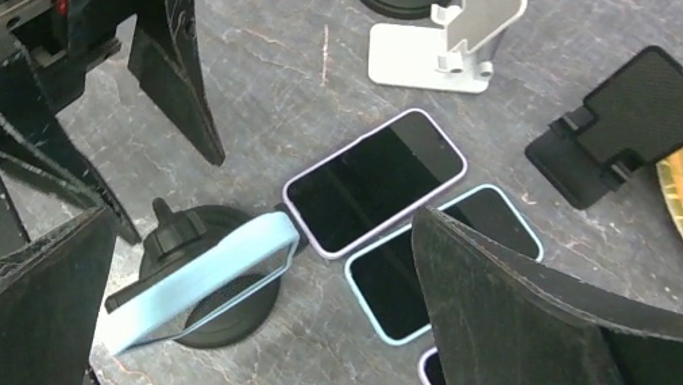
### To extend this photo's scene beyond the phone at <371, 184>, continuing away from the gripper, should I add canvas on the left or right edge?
right

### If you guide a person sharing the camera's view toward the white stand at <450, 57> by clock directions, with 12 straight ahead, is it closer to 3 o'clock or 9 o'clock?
3 o'clock

